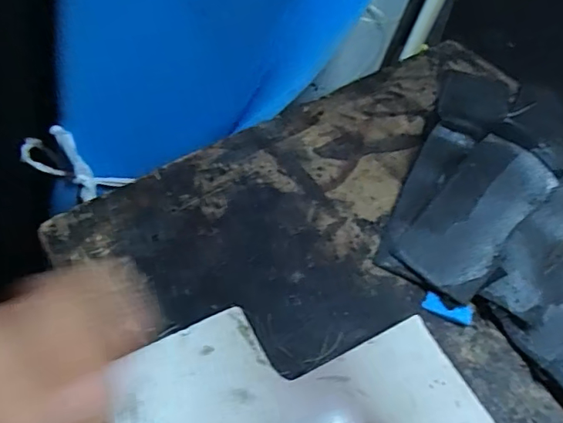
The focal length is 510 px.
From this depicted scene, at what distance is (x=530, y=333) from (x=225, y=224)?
0.994ft

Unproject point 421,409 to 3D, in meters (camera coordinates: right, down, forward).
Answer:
(0.109, 0.155, 0.395)

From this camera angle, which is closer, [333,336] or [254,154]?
[333,336]

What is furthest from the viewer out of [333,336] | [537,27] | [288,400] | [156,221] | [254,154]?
[537,27]

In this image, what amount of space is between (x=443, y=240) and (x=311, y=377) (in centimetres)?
19.4

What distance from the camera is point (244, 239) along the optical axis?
50.0 centimetres

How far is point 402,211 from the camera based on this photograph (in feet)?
1.75

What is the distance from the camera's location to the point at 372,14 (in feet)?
2.03

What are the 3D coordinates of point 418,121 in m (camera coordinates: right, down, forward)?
(0.171, -0.112, 0.633)

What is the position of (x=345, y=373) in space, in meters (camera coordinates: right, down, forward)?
(0.051, 0.130, 0.408)

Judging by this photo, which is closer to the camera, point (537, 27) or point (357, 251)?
point (357, 251)

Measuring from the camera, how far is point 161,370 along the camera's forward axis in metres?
0.40

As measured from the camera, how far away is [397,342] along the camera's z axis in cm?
42.6

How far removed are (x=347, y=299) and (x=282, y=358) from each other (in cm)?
8.5

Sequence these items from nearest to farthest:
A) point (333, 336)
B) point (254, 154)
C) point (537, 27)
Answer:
point (333, 336)
point (254, 154)
point (537, 27)

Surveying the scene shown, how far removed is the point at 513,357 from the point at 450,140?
0.23m

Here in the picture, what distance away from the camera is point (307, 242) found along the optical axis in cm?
50.6

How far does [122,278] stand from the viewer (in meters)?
0.46

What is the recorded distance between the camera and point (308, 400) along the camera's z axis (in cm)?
39.4

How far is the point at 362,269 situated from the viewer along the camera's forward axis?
495 mm

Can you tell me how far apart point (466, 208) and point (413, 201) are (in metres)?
0.06

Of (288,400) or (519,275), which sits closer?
(288,400)

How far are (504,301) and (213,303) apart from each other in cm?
26.5
